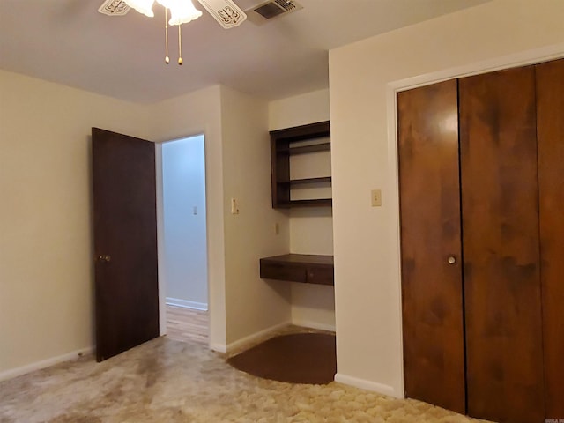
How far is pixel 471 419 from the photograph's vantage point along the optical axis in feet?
7.17

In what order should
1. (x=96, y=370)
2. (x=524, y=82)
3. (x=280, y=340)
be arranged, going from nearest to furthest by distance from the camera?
(x=524, y=82) → (x=96, y=370) → (x=280, y=340)

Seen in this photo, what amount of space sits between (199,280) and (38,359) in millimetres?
2170

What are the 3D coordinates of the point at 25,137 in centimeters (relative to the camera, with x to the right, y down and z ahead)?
(-204, -59, 305)

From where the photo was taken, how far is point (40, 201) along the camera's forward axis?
3133mm

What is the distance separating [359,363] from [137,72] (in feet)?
9.05

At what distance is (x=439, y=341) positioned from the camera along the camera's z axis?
2.32m

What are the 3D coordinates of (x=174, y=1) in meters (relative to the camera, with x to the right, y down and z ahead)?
(-0.46, -0.91, 1.66)

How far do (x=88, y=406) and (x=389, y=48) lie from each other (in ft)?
9.83

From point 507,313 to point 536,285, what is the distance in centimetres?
22

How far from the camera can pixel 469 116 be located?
2.21 metres

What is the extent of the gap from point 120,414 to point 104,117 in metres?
2.58

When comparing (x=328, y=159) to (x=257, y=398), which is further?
(x=328, y=159)

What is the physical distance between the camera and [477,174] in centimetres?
219

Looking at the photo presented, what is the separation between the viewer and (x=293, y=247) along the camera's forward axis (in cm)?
416

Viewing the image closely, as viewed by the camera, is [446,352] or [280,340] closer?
[446,352]

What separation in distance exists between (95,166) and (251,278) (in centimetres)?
171

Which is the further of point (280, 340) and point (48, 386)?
point (280, 340)

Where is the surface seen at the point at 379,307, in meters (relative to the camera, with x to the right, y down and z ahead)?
(0.64, 0.63, 2.53)

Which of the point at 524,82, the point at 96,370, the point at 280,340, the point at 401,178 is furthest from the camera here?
the point at 280,340

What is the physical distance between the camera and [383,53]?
98.6 inches

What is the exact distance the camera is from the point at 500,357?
214 cm

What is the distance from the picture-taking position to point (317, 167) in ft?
12.8
